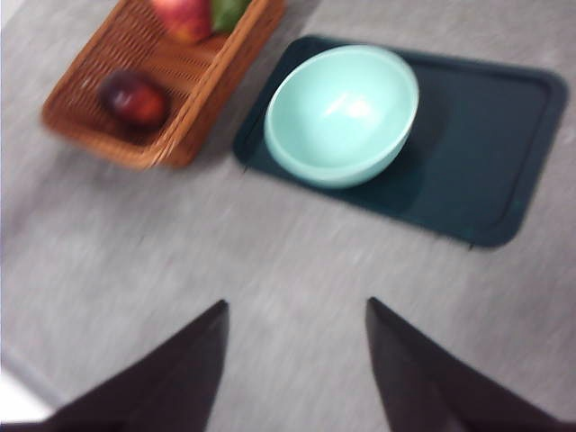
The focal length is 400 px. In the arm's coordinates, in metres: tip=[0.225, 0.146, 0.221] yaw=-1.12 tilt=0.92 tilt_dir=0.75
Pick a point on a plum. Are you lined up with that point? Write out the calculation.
Plum: at (136, 100)
Spot straight below the gripper: (393, 382)
Offset right in the picture: about -0.215 m
Offset up in the picture: about 0.258 m
Picture right, in the arm's axes = (cos(yaw), sin(yaw)) = (cos(-1.12), sin(-1.12)) = (0.436, -0.900)
Picture up, in the arm's axes = (-sin(yaw), cos(yaw)) = (0.900, 0.436)
Move = offset right * picture right + offset up * picture up = -0.215 * (0.436, -0.900) + 0.258 * (0.900, 0.436) = (0.138, 0.306) m
New position = tip + move = (0.225, 0.146) + (0.138, 0.306) = (0.363, 0.452) m
Distance to move = sqrt(0.138^2 + 0.306^2) = 0.336 m
Lined up (within 0.02 m)? 0.336 >= 0.02, so no
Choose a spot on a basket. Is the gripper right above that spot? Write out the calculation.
Basket: at (184, 122)
Spot straight below the gripper: (393, 382)
Offset right in the picture: about -0.152 m
Offset up in the picture: about 0.212 m
Picture right, in the arm's axes = (cos(yaw), sin(yaw)) = (cos(-1.12), sin(-1.12)) = (0.436, -0.900)
Picture up, in the arm's axes = (-sin(yaw), cos(yaw)) = (0.900, 0.436)
Move = offset right * picture right + offset up * picture up = -0.152 * (0.436, -0.900) + 0.212 * (0.900, 0.436) = (0.125, 0.229) m
New position = tip + move = (0.225, 0.146) + (0.125, 0.229) = (0.350, 0.375) m
Distance to move = sqrt(0.125^2 + 0.229^2) = 0.261 m
Lined up (within 0.02 m)? 0.261 >= 0.02, so no
